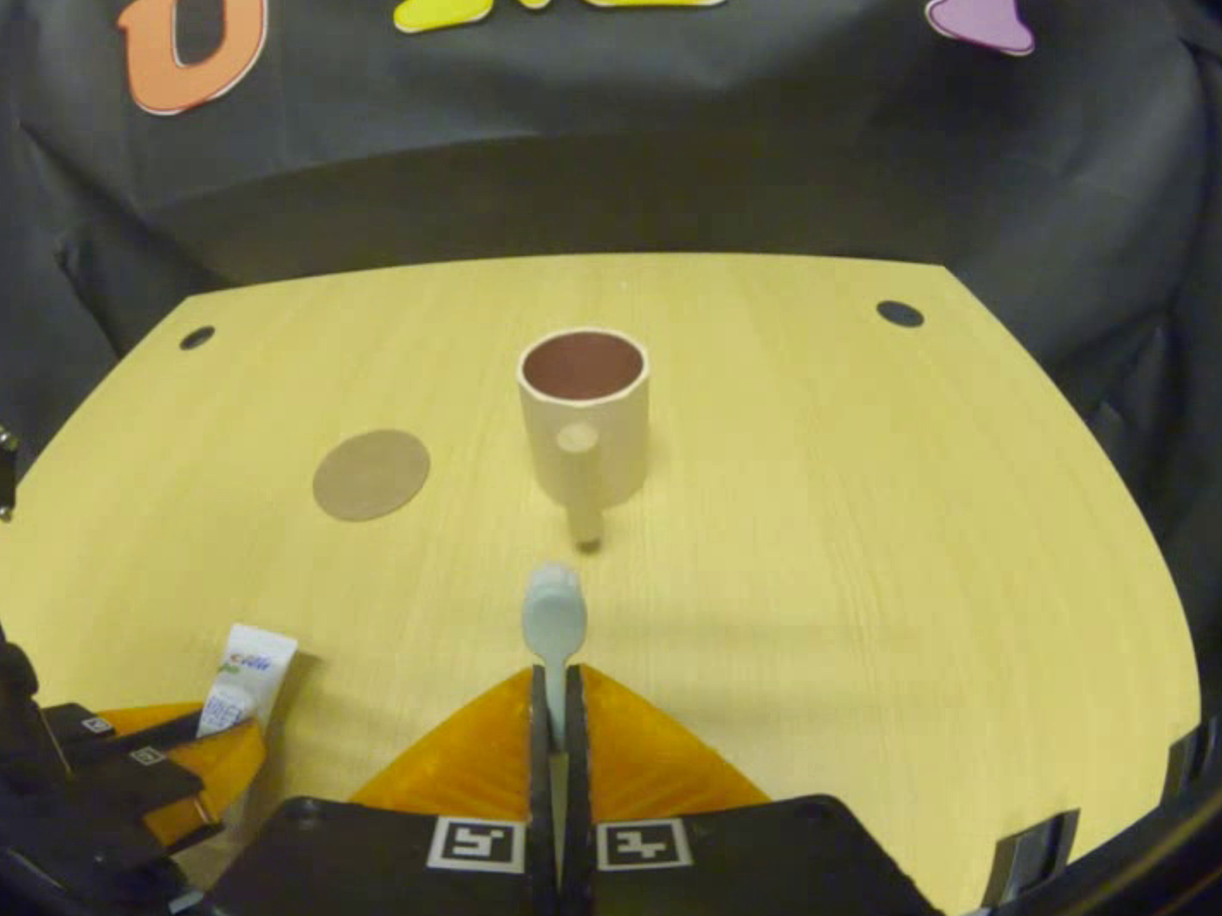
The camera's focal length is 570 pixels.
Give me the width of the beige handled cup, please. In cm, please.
6.8 cm
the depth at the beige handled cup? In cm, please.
36.4 cm
